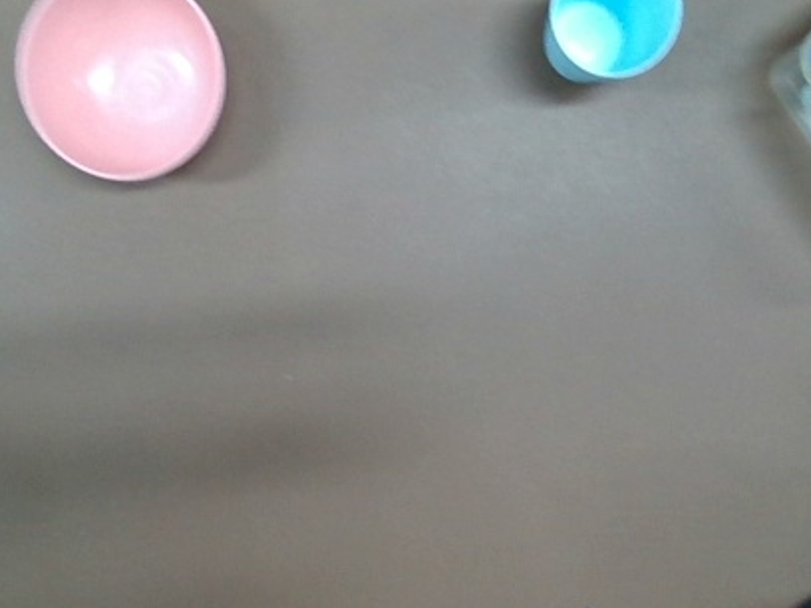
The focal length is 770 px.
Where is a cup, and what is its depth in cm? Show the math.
Position in the image: (613, 22)
Edges: (549, 11), (682, 11)
Span in the image = 682 - 549 = 133 px
Actual span ≈ 8.9 cm
Depth = focal length * actual span / span in the image = 770 * 8.9 / 133 = 51.5 cm
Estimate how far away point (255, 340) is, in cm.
57.7
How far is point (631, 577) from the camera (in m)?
0.60
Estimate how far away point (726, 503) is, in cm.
58.5
